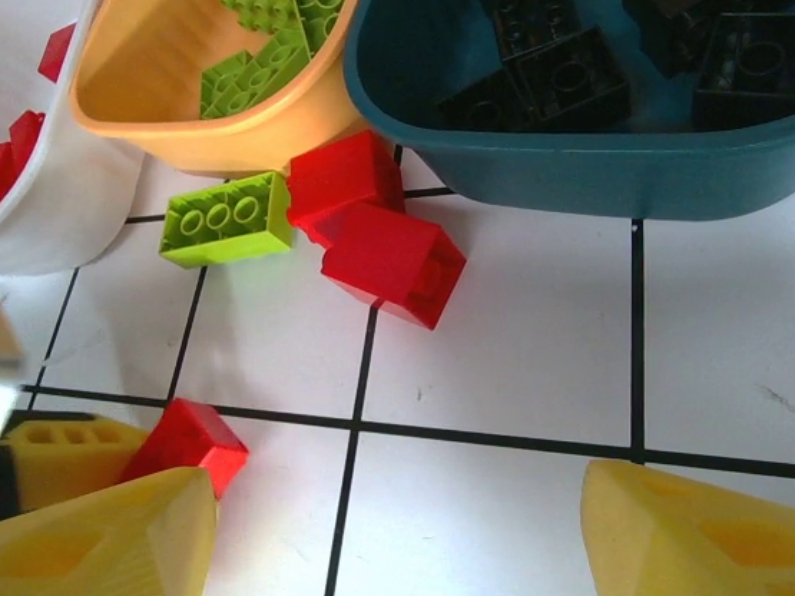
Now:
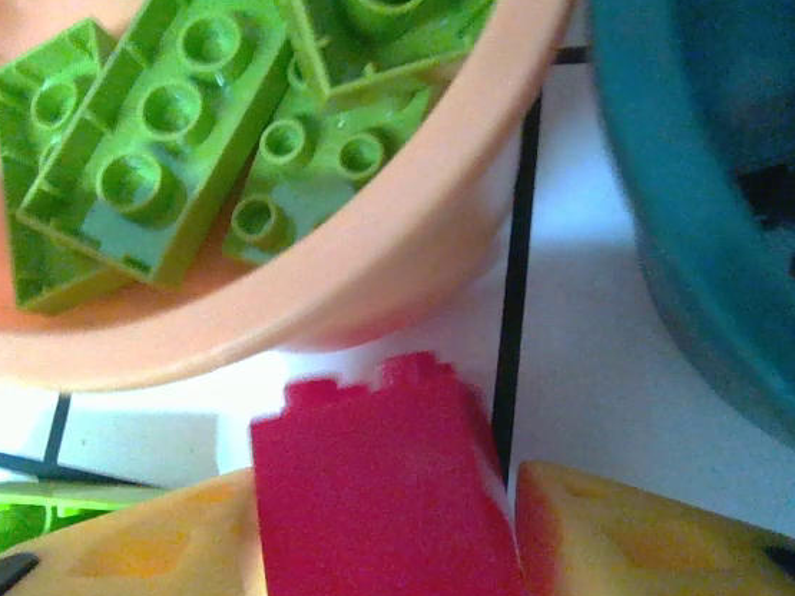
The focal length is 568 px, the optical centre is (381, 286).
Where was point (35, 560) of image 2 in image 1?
on the gripper
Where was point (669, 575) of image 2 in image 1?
on the gripper
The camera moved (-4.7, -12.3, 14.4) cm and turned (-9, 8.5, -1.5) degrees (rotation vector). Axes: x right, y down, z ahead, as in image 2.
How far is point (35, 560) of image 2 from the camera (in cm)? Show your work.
In image 1: it moves with the camera, so can't triangulate
Depth ≈ 6.3 cm
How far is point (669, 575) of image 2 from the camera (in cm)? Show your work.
In image 1: it moves with the camera, so can't triangulate
Depth ≈ 5.8 cm
